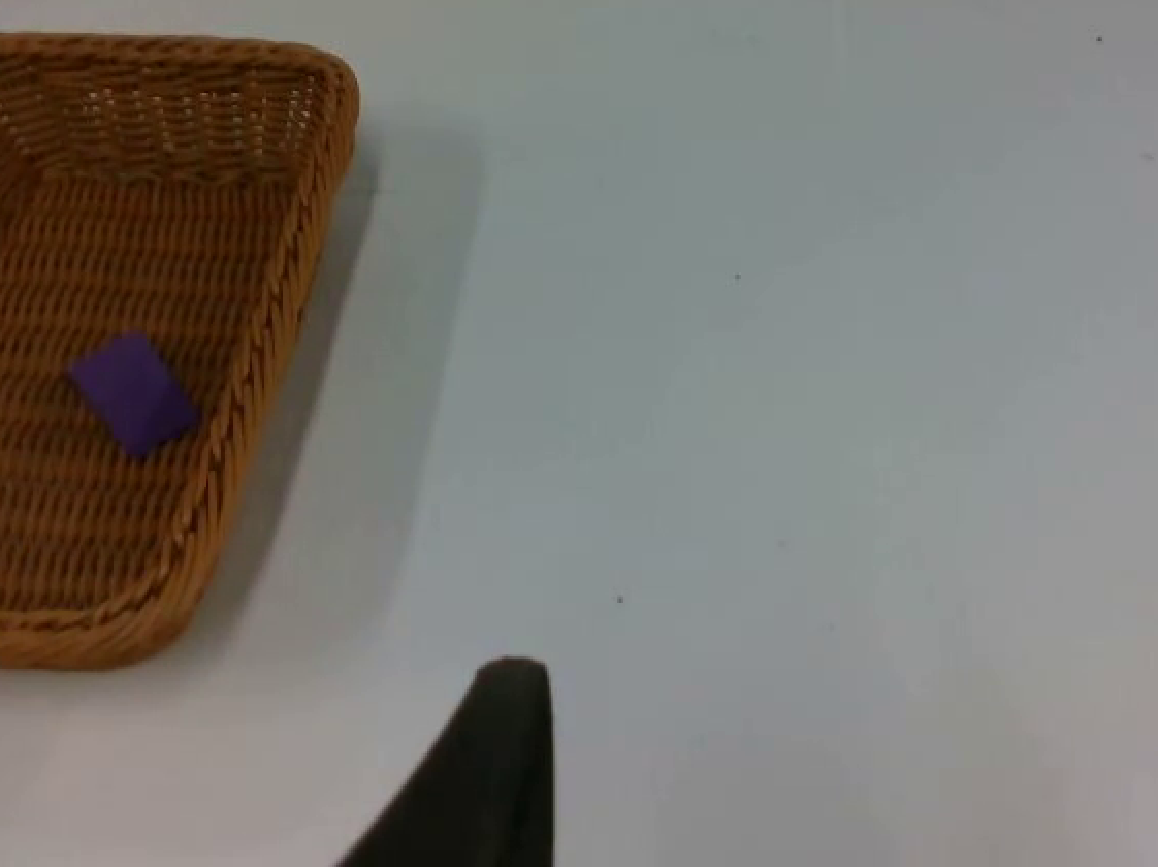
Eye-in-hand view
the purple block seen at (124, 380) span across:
3 centimetres
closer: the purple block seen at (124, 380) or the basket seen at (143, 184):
The purple block
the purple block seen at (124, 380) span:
4 centimetres
